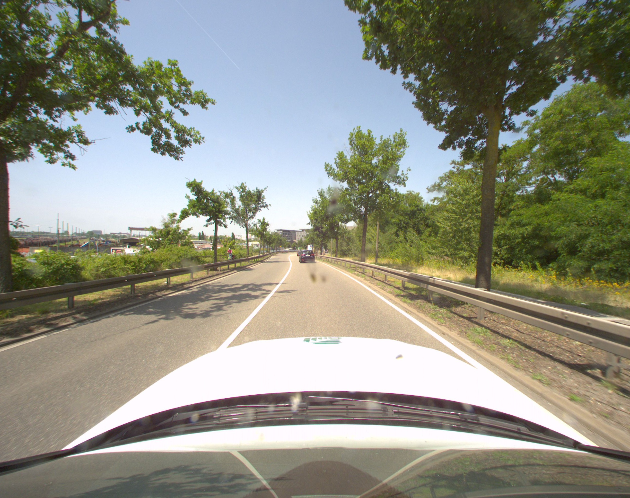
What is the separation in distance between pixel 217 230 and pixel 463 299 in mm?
16186

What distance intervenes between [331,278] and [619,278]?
11656 mm

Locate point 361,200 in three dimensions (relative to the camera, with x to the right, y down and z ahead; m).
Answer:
(2.97, -3.31, 16.71)

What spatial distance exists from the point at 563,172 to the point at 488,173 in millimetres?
16380

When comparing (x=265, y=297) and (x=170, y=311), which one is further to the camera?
(x=265, y=297)

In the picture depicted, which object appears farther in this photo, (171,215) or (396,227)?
(396,227)

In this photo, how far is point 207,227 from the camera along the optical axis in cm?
1668

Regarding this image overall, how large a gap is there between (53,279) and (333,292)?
10419 mm

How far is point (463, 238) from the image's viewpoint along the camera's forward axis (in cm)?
1991

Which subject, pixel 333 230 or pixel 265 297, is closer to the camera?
pixel 265 297

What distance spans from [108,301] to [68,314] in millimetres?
1453

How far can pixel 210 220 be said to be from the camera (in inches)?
629

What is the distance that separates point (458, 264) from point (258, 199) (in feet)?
71.8

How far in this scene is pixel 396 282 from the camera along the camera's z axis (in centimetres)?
999

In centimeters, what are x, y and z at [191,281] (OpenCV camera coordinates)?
(-584, 155, 1079)

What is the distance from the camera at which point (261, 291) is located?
348 inches

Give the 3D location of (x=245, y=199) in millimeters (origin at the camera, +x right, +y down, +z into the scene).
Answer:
(-8911, -5729, 28307)

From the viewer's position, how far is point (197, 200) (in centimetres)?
1621

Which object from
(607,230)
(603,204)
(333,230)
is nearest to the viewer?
(607,230)

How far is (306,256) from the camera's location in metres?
27.3

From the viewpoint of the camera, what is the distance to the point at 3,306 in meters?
4.32

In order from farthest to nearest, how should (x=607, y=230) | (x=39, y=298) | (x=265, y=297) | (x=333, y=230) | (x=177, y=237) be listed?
(x=333, y=230)
(x=177, y=237)
(x=607, y=230)
(x=265, y=297)
(x=39, y=298)

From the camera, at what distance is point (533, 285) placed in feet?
28.1
